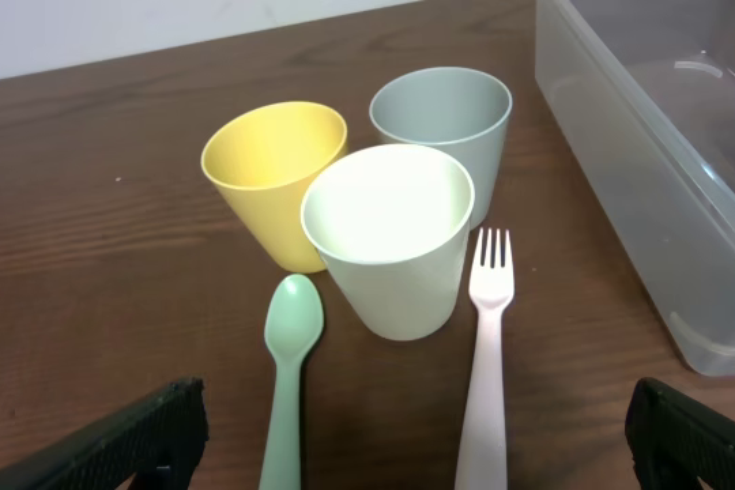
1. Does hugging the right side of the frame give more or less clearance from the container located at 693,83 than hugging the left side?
less
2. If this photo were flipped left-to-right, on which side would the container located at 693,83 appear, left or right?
left
